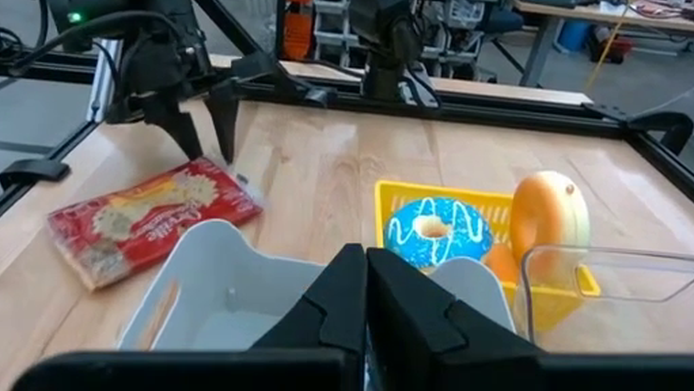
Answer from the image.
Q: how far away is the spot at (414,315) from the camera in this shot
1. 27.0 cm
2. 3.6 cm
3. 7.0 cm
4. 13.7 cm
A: 3. 7.0 cm
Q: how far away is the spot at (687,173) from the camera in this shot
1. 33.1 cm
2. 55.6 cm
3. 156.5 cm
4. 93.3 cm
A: 2. 55.6 cm
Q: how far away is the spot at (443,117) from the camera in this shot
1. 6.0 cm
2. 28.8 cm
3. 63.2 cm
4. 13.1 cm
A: 3. 63.2 cm
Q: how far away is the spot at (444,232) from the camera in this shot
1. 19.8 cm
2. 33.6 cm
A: 2. 33.6 cm
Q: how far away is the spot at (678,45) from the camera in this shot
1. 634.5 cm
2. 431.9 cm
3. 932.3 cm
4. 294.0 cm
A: 2. 431.9 cm
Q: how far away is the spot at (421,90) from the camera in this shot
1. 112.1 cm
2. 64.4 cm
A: 2. 64.4 cm
